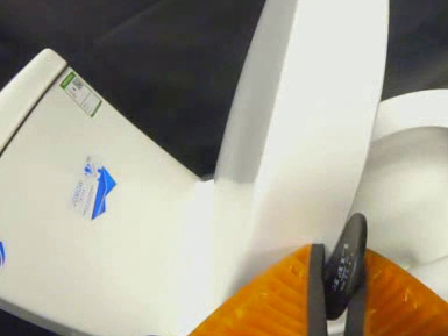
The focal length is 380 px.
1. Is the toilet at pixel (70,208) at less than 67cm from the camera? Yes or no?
Yes
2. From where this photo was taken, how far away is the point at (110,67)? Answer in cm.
79
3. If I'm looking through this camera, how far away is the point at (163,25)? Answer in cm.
72
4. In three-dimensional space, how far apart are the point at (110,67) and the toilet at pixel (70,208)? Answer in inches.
21
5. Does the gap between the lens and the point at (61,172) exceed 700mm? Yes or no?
No
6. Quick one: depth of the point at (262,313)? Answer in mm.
108
